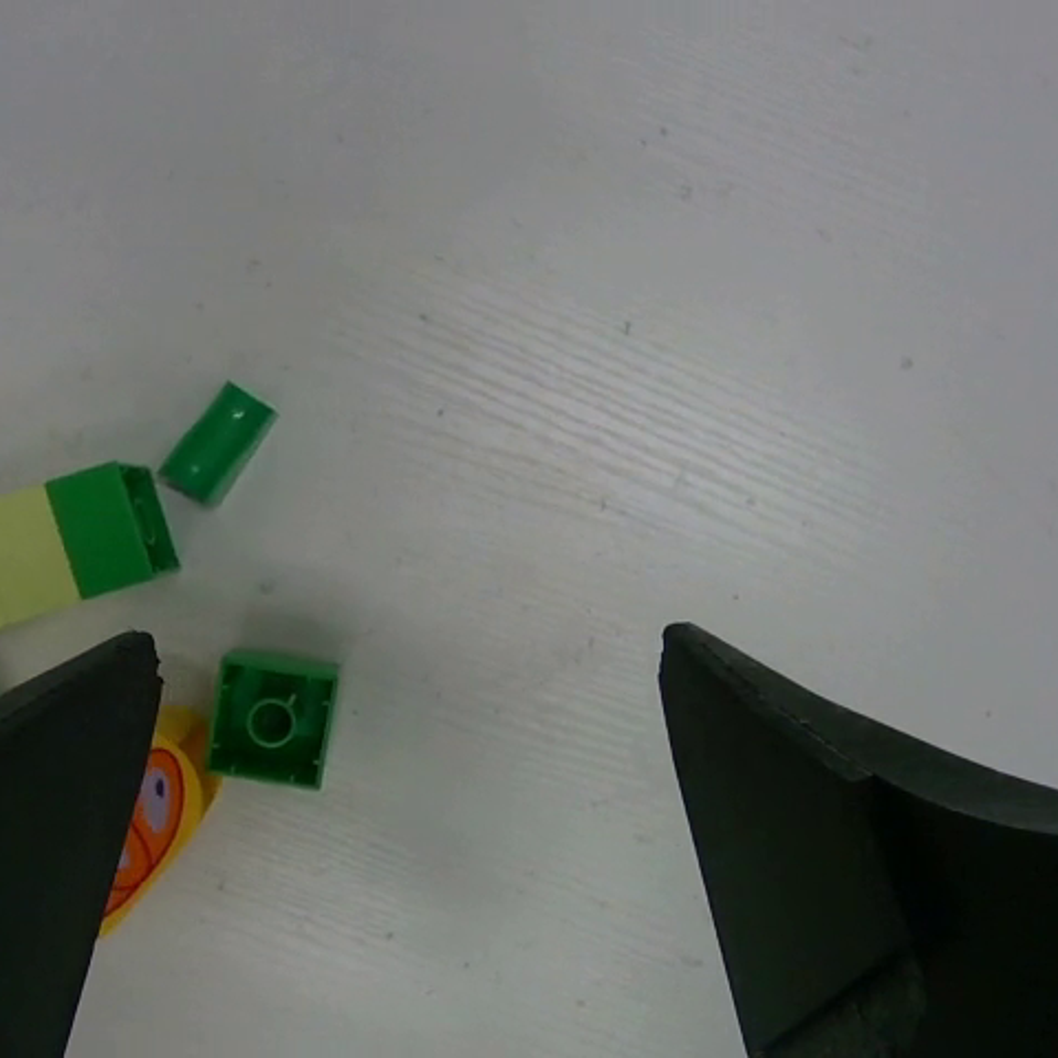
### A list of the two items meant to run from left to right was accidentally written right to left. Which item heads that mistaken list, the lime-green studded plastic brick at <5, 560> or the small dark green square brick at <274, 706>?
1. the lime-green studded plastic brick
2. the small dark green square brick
2

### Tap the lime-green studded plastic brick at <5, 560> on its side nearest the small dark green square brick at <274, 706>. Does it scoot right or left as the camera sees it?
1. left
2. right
1

